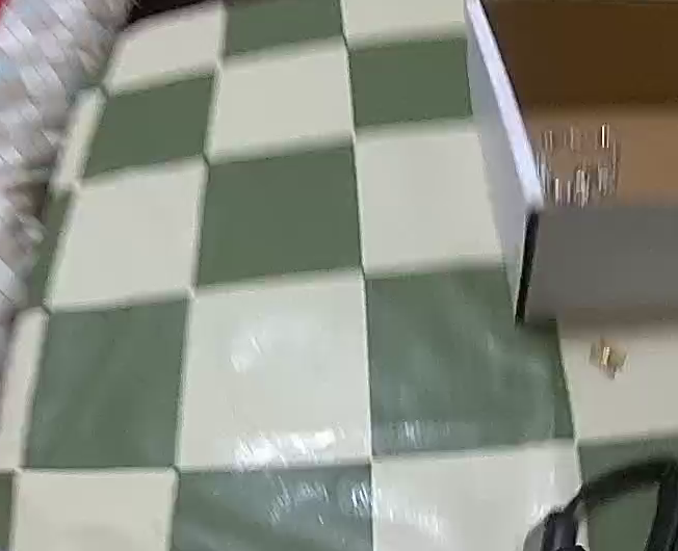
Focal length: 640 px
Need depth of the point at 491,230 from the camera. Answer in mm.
274mm
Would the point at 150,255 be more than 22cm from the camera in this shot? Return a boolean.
true
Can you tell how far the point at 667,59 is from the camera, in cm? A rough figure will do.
27cm
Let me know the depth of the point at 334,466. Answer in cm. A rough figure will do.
23cm
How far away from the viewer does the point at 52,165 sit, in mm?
398mm
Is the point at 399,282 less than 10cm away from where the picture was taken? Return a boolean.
false
